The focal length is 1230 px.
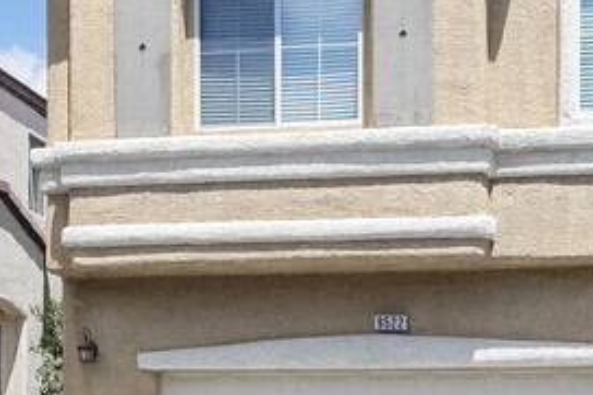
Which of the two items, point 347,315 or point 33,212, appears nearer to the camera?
point 347,315

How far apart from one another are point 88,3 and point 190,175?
1.97 m

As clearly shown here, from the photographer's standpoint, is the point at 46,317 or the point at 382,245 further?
the point at 46,317

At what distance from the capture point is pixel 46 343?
770 inches

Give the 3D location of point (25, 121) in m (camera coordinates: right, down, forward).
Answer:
(-4.50, -1.28, 21.19)

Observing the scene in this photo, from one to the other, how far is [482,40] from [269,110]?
2.02m

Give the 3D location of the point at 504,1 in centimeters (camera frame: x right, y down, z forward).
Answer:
(182, -173, 1066)

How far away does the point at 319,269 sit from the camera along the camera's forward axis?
10.8 meters

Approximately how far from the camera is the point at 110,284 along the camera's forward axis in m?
11.6

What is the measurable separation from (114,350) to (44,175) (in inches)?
67.5

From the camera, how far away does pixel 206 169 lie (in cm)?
1077

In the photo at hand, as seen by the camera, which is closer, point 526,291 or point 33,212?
point 526,291

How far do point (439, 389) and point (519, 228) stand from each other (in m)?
1.72

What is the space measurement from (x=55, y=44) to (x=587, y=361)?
5.75 m

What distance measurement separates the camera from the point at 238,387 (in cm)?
1143

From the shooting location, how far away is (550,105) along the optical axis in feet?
34.4

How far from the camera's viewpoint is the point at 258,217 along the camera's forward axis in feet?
34.9

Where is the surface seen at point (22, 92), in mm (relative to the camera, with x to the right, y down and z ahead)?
(-4505, -1743, 21043)

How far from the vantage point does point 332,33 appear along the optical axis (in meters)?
11.0

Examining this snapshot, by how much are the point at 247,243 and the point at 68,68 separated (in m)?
2.55

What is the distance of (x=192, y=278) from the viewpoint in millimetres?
11386
